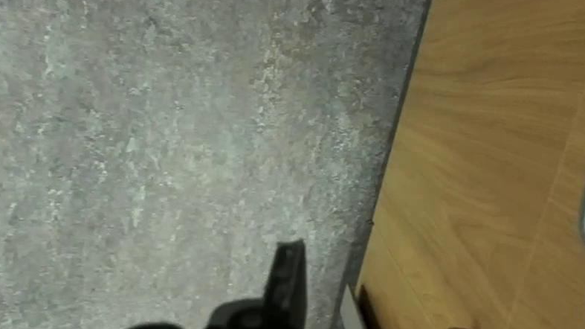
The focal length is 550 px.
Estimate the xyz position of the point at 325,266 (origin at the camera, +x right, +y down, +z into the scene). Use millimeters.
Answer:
(61, 185, 982)

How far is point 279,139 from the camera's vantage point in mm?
934

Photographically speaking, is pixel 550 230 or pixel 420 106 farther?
pixel 420 106

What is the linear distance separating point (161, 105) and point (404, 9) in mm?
428

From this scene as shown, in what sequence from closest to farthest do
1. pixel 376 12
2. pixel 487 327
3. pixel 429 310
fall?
pixel 487 327
pixel 429 310
pixel 376 12

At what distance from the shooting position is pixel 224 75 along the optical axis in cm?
91.3

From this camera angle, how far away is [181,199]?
0.95 m

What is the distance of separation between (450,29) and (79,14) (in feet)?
1.87

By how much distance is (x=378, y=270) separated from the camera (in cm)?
75.3

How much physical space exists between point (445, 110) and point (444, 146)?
0.155 ft

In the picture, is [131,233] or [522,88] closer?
[522,88]

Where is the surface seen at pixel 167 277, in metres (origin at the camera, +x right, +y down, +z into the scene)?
(-0.219, 0.199, 0.975)

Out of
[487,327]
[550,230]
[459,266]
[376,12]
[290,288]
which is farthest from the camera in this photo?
[376,12]

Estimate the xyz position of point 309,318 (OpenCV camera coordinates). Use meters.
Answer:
(0.032, 0.286, 1.001)

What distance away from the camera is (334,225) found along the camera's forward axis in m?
0.97

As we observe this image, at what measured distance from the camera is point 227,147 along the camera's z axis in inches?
36.78

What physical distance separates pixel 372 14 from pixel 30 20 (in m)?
0.53

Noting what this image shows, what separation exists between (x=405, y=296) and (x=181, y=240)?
477mm

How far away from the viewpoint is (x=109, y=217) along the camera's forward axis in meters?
0.95

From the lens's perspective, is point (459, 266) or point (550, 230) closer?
point (550, 230)

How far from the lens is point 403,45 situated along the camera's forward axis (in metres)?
0.91

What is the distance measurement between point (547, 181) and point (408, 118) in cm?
41.3

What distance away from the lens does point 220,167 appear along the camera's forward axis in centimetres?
94.1
